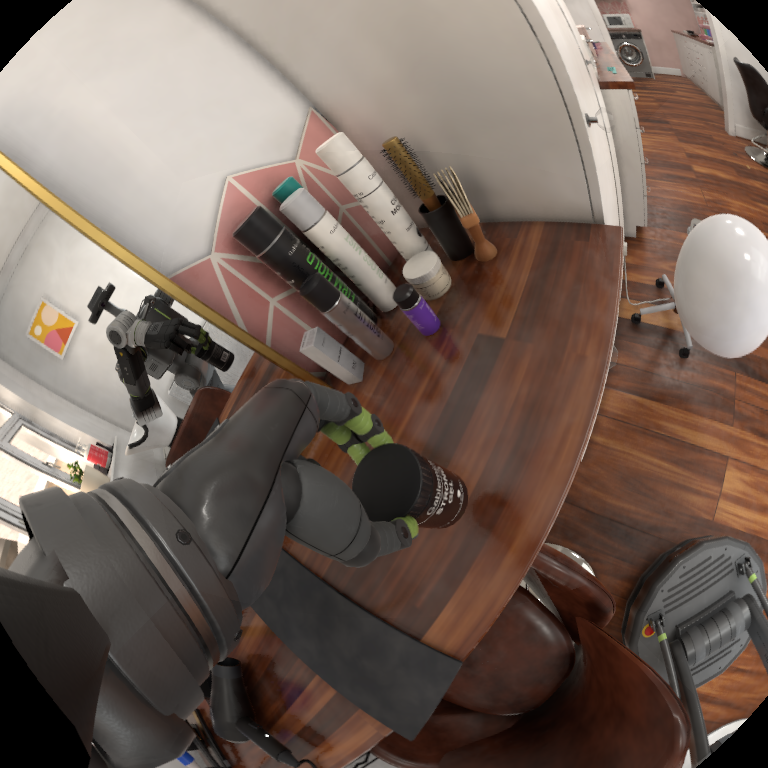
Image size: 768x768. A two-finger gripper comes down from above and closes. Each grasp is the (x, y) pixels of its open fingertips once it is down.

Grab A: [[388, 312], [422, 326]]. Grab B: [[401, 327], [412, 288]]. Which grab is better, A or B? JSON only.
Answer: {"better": "B", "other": "slips"}

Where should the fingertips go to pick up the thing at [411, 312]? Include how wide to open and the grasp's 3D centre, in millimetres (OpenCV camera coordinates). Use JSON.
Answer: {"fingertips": [[398, 318], [429, 293]], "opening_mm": 56, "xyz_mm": [42, -109, 405]}

